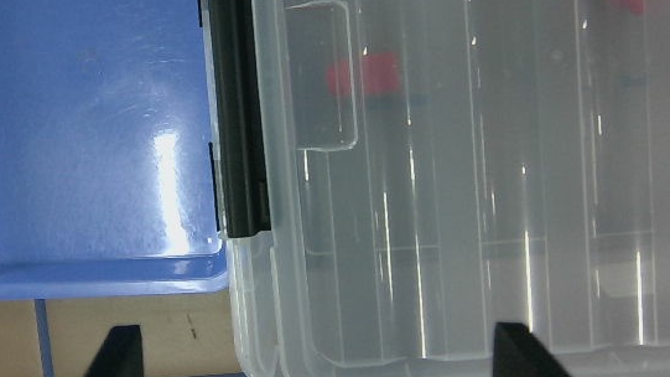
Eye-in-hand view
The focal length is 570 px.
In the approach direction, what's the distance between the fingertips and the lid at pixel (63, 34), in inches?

I'd say 14.0in.

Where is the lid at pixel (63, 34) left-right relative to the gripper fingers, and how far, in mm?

Around 200mm to the left.

